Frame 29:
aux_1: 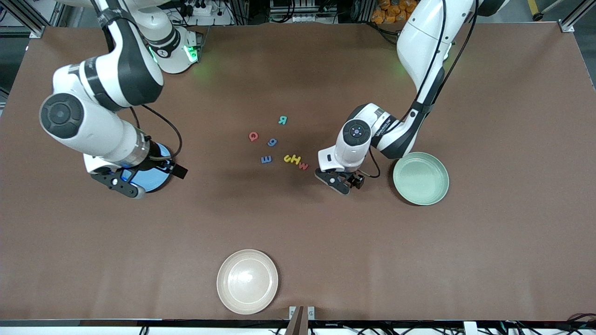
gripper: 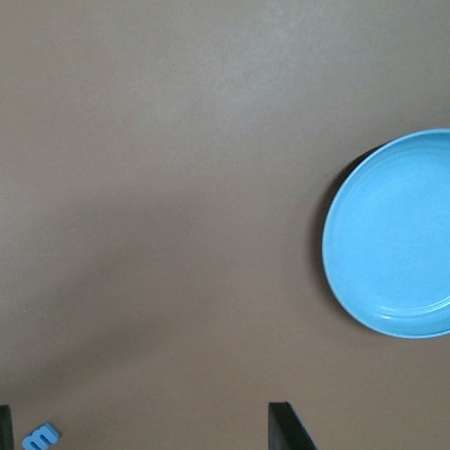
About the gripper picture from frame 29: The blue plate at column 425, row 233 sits 373mm from the gripper's fingertips.
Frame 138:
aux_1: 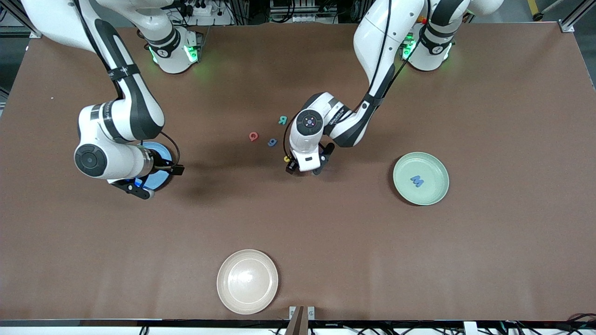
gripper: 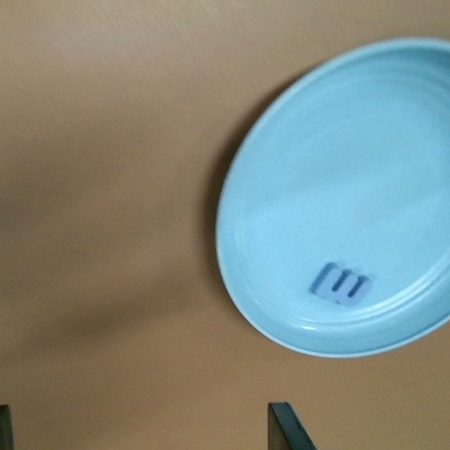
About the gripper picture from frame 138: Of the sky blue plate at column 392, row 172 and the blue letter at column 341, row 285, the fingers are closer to the blue letter.
